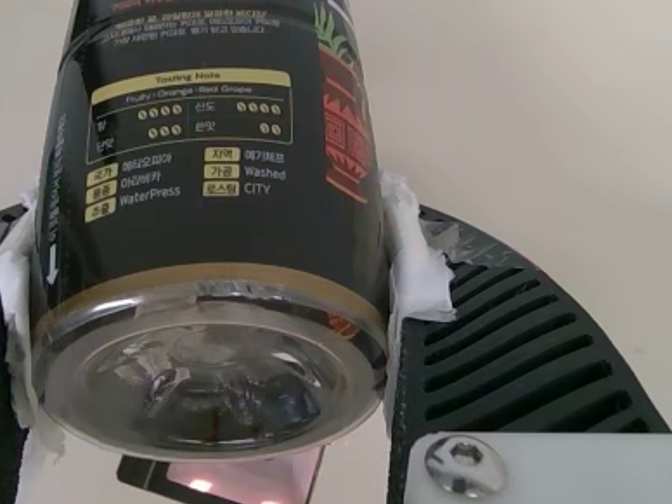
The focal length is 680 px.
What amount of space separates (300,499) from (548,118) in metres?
0.15

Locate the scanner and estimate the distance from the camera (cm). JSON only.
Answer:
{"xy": [232, 485], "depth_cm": 20.0}

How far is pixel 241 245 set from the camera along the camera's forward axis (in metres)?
0.09

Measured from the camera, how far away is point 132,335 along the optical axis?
91mm

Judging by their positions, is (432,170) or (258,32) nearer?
(258,32)

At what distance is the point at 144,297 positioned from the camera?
87mm

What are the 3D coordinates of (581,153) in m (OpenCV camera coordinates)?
(0.078, -0.032, 0.226)

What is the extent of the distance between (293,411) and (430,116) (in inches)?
6.19

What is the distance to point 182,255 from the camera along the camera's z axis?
0.292 feet

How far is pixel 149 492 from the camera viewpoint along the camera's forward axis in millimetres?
203

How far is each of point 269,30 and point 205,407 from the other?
0.06m

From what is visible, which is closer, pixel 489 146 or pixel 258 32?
pixel 258 32

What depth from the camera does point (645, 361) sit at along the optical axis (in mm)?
196

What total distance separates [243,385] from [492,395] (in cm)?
4.1

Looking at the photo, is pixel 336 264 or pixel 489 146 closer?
pixel 336 264

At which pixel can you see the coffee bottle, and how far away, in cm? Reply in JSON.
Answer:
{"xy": [215, 139], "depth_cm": 9.7}

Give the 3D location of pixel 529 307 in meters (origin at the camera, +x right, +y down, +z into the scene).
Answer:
(0.025, 0.007, 0.092)

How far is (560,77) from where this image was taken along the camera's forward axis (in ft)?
0.79

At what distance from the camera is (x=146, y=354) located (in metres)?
0.10
